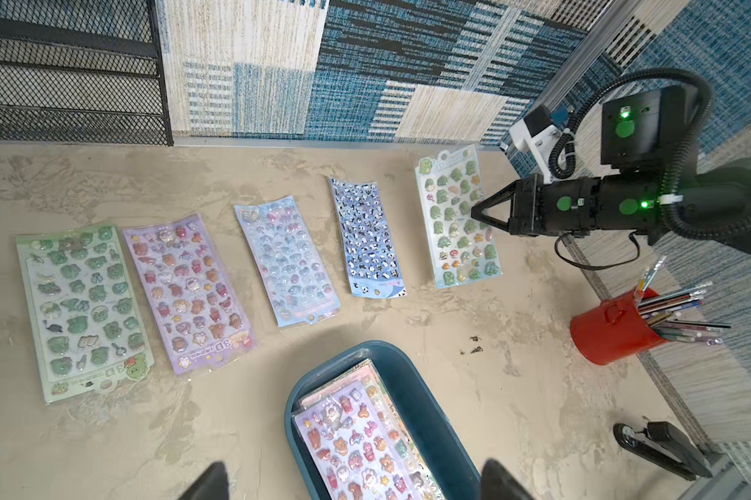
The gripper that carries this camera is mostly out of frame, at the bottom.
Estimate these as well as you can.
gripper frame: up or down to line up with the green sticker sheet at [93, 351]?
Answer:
Down
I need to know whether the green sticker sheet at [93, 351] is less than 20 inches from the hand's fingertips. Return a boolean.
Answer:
True
